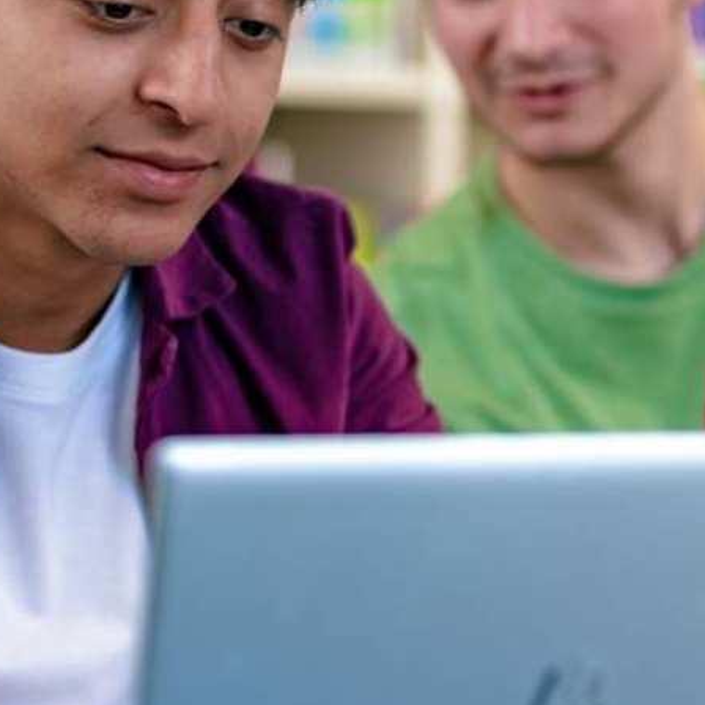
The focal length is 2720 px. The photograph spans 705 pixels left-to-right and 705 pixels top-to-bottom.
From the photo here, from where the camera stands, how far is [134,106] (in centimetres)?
141

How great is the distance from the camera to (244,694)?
0.82m

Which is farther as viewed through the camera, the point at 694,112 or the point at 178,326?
the point at 694,112

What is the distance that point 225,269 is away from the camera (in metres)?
1.65

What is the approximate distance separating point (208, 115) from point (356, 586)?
613 mm

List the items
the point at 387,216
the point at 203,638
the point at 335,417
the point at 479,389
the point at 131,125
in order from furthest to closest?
the point at 387,216 → the point at 479,389 → the point at 335,417 → the point at 131,125 → the point at 203,638

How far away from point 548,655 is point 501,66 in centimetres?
146

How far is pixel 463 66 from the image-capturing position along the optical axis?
2.33m

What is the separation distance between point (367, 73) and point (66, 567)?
5.36 feet

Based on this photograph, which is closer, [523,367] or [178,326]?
[178,326]

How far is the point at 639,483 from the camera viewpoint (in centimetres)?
87

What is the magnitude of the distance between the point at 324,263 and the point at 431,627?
867 millimetres

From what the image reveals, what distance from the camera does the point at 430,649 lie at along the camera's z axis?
2.78 feet

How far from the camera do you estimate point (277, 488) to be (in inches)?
31.8

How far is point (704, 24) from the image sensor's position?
355 centimetres

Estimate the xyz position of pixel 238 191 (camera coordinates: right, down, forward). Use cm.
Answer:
(-7, -10, 171)

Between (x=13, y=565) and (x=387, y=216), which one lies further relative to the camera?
(x=387, y=216)

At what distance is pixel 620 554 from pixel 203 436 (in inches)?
29.2

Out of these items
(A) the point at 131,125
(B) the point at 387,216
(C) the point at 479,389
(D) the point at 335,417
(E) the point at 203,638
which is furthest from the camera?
(B) the point at 387,216

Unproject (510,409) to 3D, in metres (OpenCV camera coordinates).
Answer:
(0.13, 0.05, 2.24)

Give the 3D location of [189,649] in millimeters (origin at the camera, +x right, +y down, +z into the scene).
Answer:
(-48, 88, 810)

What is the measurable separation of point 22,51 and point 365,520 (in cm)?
65

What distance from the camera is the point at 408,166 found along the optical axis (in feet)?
10.4
